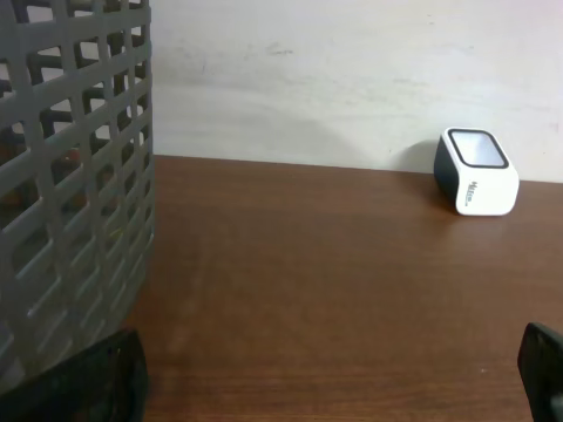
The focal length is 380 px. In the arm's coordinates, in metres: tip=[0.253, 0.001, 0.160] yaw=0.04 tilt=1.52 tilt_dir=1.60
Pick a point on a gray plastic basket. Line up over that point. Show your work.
Gray plastic basket: pixel (55, 142)
Spot straight below the gripper: below the picture
Gap right in the picture ≈ -0.126 m
Gap up in the picture ≈ 0.097 m
Picture right, in the arm's axes = (cos(yaw), sin(yaw)) = (cos(0.04), sin(0.04)) = (0.999, 0.040)
Picture up, in the arm's axes = (-sin(yaw), cos(yaw)) = (-0.040, 0.999)
Move = gap right * picture right + gap up * picture up = -0.126 * (0.999, 0.040) + 0.097 * (-0.040, 0.999) = (-0.130, 0.092) m
Target = tip + move = (0.253, 0.001) + (-0.130, 0.092) = (0.123, 0.093) m
Distance to move = sqrt((-0.130)^2 + 0.092^2) = 0.159 m
Already lined up (within 0.02 m)? 0.159 >= 0.02, so no
